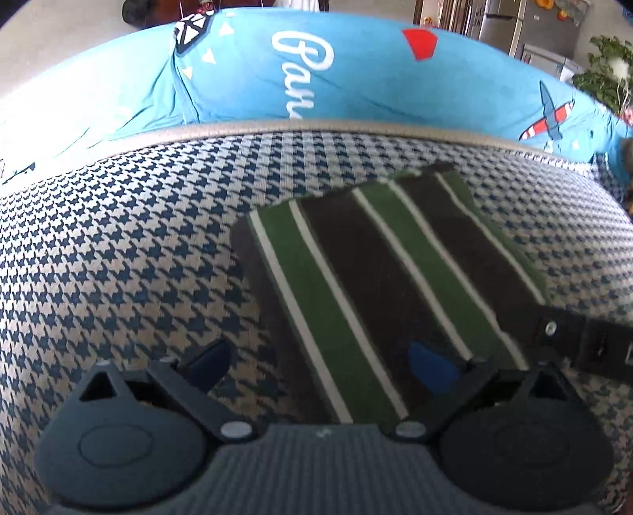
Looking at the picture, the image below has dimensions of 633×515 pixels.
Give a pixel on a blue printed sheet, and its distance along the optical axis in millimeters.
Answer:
(356, 79), 341 millimeters

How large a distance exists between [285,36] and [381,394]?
413mm

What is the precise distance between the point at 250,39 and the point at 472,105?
1.142ft

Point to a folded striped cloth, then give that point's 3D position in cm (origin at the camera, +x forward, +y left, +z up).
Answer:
(380, 285), at (17.9, -3.5, -0.7)

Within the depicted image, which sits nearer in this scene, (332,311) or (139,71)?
(332,311)

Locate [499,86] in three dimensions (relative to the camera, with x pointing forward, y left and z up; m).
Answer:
(0.355, -0.296, 0.314)

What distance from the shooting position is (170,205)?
24.7 centimetres

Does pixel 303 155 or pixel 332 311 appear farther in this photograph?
pixel 303 155

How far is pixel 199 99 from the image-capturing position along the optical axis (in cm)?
32.4

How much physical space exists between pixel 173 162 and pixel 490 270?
33.5 centimetres

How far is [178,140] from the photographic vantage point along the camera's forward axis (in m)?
0.328

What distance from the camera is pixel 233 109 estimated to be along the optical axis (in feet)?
1.119

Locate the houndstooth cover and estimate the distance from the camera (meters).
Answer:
[119, 246], 0.216 meters

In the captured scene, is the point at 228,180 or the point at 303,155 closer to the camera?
the point at 228,180

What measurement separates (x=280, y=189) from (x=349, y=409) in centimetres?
20.2

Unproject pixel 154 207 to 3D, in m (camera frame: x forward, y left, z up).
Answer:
(0.245, 0.162, 0.064)

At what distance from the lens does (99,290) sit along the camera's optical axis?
18.9cm

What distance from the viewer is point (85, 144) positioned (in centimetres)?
31.2

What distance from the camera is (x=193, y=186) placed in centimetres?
26.5

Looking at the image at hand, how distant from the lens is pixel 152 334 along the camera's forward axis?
0.565 feet
